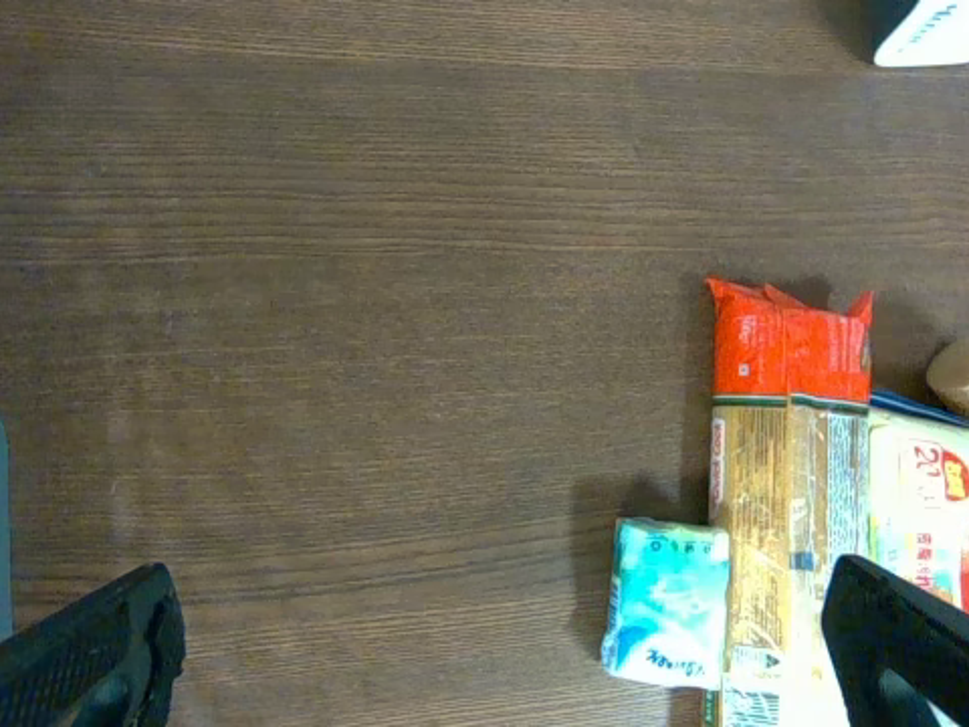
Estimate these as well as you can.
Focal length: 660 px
Calculate the gripper-frame translation, excluding approach, that aligns the gripper with the white barcode scanner. In cm, please. Roughly is fine.
right: 24 cm, then up: 8 cm

Going 63 cm along the direction the fingers point: short of the white barcode scanner still?
no

